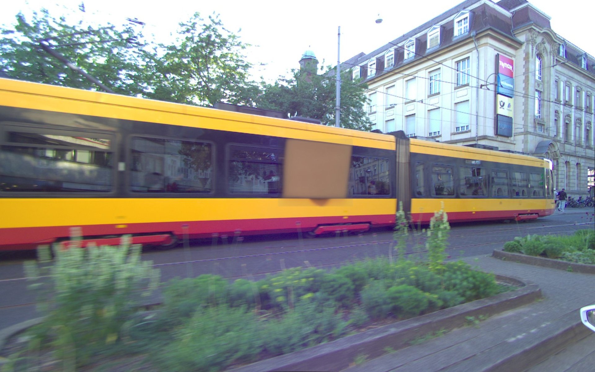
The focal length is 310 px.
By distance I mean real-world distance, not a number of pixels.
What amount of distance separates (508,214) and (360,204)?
10418 mm

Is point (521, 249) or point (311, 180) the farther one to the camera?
point (311, 180)

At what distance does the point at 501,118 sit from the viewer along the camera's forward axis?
105 ft

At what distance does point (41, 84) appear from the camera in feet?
18.7

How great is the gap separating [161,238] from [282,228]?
10.0ft

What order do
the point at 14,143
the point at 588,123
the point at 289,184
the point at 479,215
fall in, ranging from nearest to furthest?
the point at 14,143, the point at 289,184, the point at 479,215, the point at 588,123

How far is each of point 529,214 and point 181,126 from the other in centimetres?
1894

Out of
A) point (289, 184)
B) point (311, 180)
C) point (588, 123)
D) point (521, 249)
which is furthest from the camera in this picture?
point (588, 123)

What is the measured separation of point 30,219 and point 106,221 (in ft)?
3.87

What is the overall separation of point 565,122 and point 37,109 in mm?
51817

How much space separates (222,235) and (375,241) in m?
4.23

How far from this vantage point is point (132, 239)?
6413mm

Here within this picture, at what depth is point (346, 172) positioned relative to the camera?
9.47m

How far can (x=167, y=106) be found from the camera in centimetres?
683

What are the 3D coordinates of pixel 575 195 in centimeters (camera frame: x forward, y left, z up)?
(3591, -3247, -79)

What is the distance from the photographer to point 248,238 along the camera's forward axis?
26.3 ft

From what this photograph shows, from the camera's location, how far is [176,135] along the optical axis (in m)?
6.79

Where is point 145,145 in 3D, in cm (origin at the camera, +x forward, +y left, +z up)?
(659, 334, 88)

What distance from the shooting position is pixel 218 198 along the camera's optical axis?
735 cm

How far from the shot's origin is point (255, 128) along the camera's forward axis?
7878 mm

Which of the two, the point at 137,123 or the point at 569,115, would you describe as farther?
the point at 569,115

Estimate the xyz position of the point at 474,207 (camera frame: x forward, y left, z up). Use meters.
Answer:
(12.97, -7.44, -0.81)
